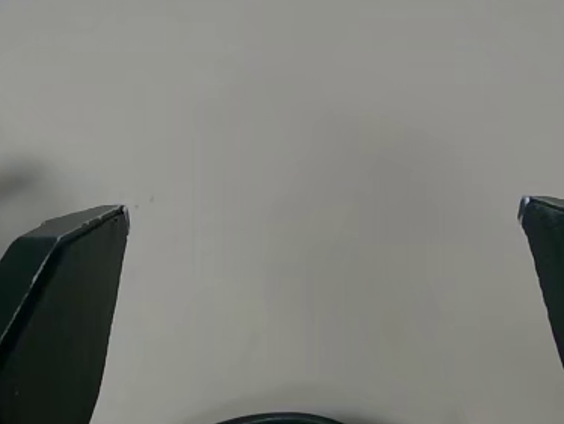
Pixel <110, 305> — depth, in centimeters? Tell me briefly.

Around 9.4 centimeters.

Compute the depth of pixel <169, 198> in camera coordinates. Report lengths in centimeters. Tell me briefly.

The camera is 33.4 centimeters from pixel <169, 198>.

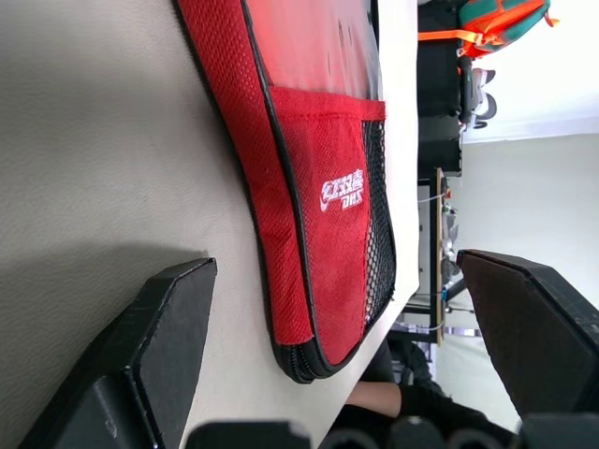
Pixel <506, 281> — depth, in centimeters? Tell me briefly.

Around 8.1 centimeters.

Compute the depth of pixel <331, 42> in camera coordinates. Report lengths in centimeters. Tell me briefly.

The camera is 16.9 centimeters from pixel <331, 42>.

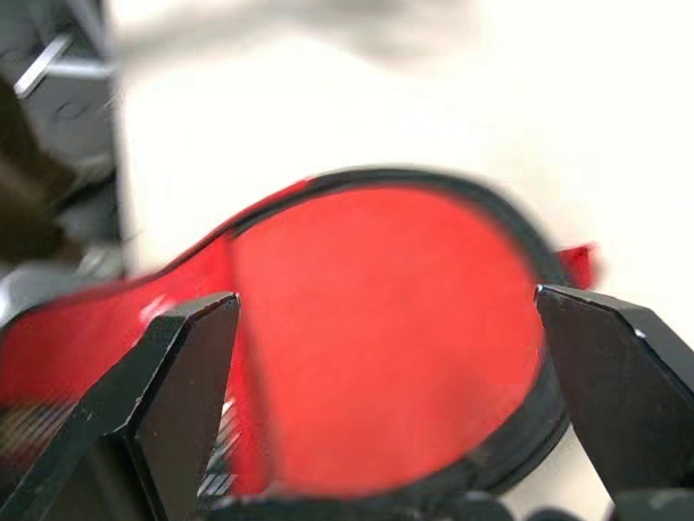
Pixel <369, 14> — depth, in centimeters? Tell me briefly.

Around 33.4 centimeters.

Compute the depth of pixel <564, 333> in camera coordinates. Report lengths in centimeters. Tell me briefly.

The camera is 9.3 centimeters from pixel <564, 333>.

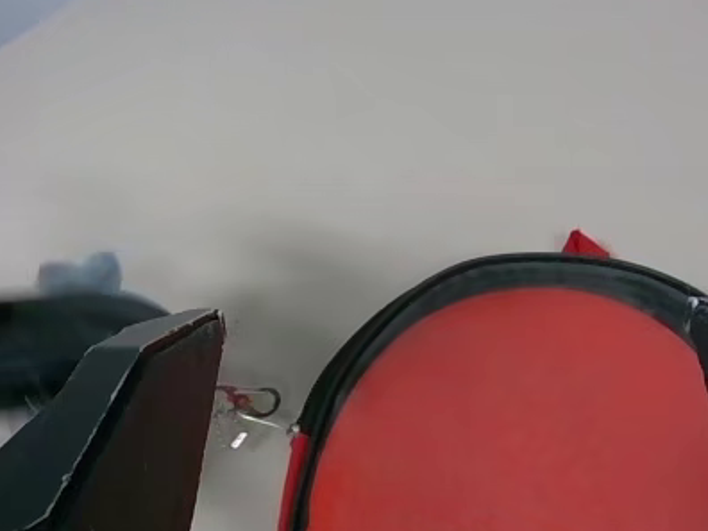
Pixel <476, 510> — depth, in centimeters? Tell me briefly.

Around 23.3 centimeters.

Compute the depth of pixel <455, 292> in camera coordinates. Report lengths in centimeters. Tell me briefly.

The camera is 28.6 centimeters from pixel <455, 292>.

